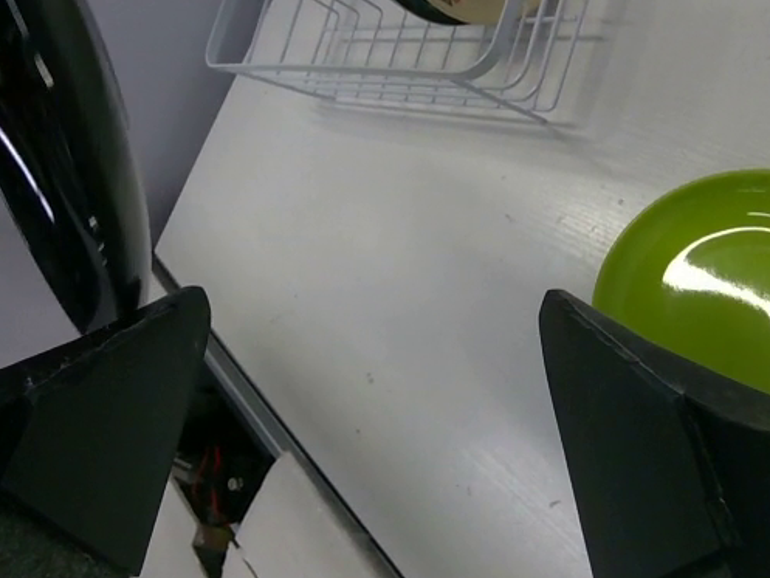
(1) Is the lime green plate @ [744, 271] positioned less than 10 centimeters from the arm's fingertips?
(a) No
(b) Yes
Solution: a
